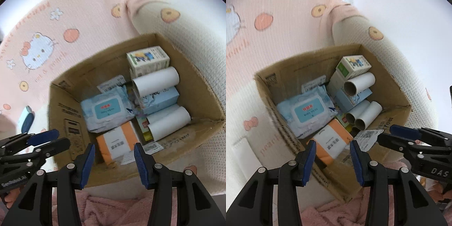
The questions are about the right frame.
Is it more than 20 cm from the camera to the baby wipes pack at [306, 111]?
Yes
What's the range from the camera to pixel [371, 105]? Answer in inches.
13.0 in
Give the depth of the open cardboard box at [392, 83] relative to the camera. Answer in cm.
27.6 cm
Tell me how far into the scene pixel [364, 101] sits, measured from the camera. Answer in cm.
35.7 cm
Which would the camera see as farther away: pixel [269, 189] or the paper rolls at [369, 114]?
The paper rolls at [369, 114]
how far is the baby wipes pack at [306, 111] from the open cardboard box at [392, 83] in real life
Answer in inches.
10.1 in
